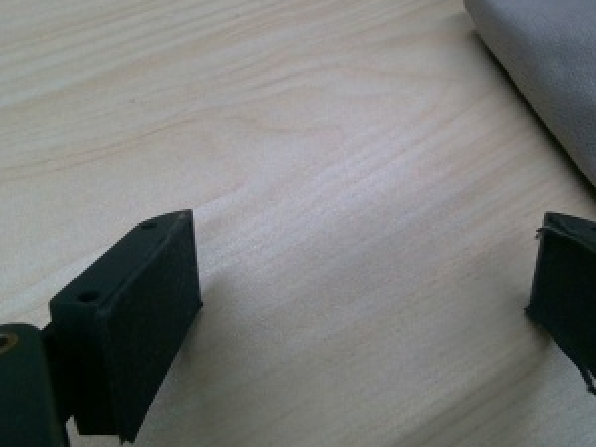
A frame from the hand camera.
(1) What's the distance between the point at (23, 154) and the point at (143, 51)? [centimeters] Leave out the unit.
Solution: 4.9
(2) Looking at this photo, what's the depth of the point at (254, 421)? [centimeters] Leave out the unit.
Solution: 9.2
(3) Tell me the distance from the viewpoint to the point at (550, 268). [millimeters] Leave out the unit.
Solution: 79
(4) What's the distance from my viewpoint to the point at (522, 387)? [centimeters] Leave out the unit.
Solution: 9.0
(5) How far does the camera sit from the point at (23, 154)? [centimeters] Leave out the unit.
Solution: 13.0
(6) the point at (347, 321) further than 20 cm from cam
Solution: No
